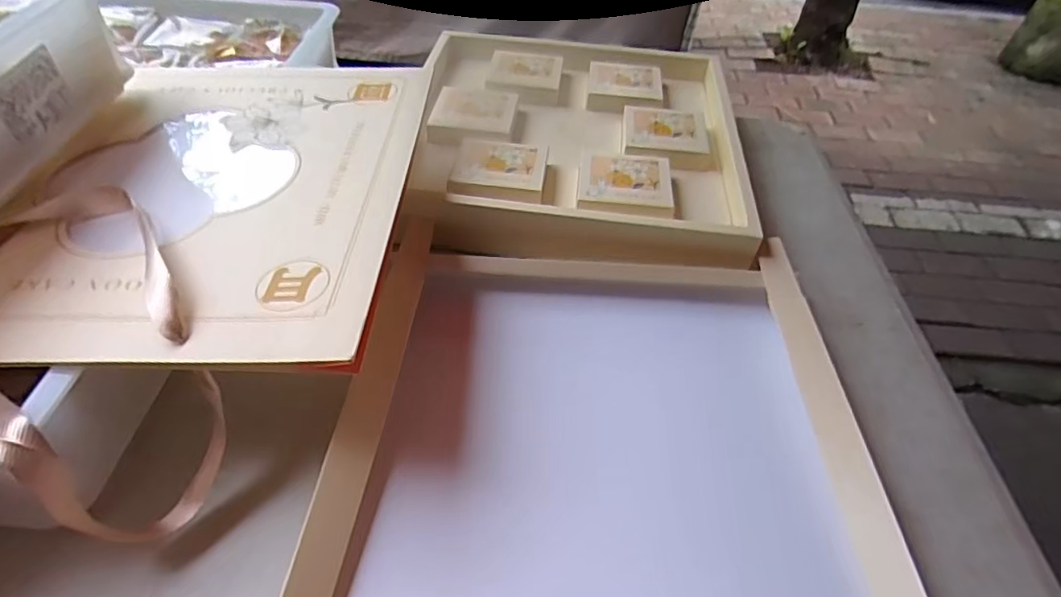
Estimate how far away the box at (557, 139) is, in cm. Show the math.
Endpoints: (404, 195), (762, 227)
True size: about 38.5 cm
Size in the image = sqrt((762 - 404)^2 + (227 - 195)^2) = 359 px
Focal length: about 580 px
Depth = focal length * true size / size in the image = 580 * 38.5 / 359 = 62.2 cm
